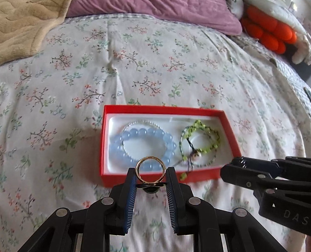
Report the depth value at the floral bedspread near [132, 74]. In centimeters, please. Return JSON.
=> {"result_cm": 29.9}
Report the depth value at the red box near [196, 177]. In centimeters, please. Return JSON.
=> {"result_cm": 17.9}
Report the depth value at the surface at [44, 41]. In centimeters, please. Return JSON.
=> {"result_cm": 28.0}
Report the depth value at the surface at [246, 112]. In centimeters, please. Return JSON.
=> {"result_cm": 31.4}
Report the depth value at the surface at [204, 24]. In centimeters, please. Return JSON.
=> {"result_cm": 53.7}
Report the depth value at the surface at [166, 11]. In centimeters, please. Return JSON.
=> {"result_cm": 47.0}
